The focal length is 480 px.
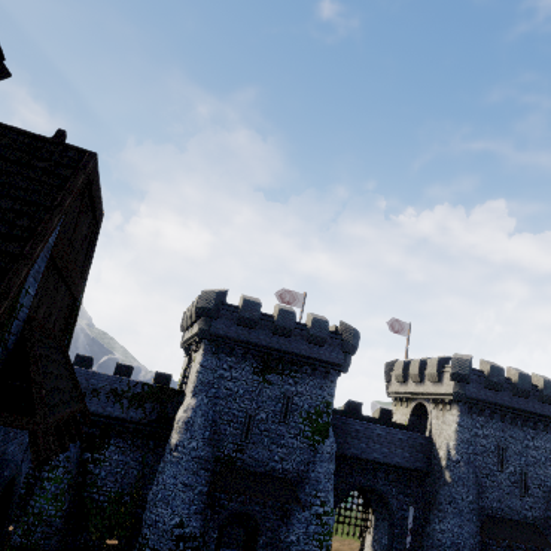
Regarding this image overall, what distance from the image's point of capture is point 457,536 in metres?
33.4

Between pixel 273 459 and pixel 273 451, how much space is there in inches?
17.8

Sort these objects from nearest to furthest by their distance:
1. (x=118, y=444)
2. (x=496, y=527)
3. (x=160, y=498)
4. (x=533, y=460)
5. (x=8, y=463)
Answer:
(x=8, y=463)
(x=160, y=498)
(x=118, y=444)
(x=496, y=527)
(x=533, y=460)

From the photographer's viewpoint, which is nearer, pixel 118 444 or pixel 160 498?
pixel 160 498

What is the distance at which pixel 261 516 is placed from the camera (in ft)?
101

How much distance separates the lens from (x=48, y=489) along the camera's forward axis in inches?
1142

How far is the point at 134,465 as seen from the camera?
32.0 meters

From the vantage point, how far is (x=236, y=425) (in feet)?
103

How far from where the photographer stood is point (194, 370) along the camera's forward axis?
32.5m

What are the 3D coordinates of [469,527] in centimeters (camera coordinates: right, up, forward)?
(1343, -1741, 3378)

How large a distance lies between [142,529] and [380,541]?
18543mm

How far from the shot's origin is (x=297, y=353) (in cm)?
3306

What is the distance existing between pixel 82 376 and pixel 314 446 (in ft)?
53.0

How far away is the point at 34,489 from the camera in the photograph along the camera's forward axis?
2943cm

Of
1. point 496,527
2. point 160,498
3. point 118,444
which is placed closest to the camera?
point 160,498

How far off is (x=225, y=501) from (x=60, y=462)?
10.5 metres

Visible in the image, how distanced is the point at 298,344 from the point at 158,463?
12250 mm

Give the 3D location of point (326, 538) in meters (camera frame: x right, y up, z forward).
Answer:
(3.26, -16.69, 31.09)

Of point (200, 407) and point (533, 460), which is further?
point (533, 460)

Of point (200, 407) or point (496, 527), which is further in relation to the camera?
point (496, 527)

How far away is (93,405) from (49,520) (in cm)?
667

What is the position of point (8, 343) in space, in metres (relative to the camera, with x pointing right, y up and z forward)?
(-3.37, -0.85, 6.04)

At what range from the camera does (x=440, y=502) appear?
35.3 meters
